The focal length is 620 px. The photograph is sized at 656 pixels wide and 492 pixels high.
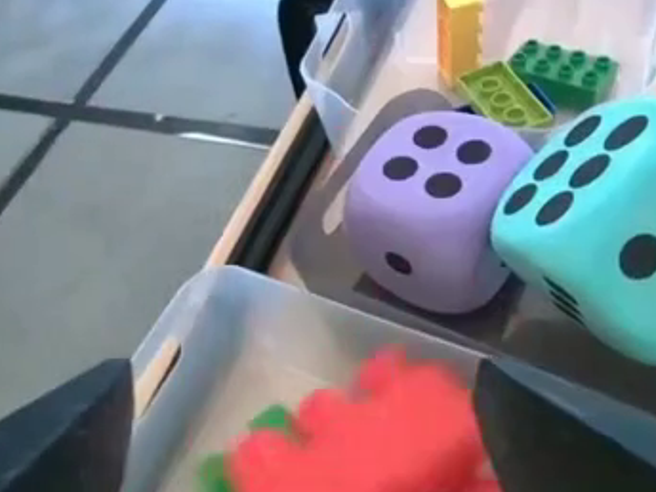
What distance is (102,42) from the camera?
2302 millimetres

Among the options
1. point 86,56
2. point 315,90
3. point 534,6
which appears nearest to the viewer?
point 315,90

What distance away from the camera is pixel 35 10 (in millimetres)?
2572

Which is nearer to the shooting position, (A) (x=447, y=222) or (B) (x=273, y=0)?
(A) (x=447, y=222)

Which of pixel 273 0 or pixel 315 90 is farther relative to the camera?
pixel 273 0

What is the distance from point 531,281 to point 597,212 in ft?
0.16

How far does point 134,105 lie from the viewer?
2.02 m

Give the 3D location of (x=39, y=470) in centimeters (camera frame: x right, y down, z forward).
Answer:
(-3.2, 2.5, 6.5)

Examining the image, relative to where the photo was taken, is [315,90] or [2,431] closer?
[2,431]

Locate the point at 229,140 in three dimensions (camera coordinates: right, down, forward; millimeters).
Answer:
(-295, -311, 1822)

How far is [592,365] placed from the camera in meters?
0.31

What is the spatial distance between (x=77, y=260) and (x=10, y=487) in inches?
67.67

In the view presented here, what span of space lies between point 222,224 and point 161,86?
0.70 metres

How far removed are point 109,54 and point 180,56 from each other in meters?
0.31

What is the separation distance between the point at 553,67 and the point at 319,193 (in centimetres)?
17.4

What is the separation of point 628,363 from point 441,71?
25.7cm

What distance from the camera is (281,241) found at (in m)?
0.40

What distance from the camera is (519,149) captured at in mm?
312

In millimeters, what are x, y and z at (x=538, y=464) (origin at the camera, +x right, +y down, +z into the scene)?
(30, 31, 90)

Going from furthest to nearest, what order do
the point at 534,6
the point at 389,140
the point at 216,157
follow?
1. the point at 216,157
2. the point at 534,6
3. the point at 389,140

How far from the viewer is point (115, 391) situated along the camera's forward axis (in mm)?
90

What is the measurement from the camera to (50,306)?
1.56 meters

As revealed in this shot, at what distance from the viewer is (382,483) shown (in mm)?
212
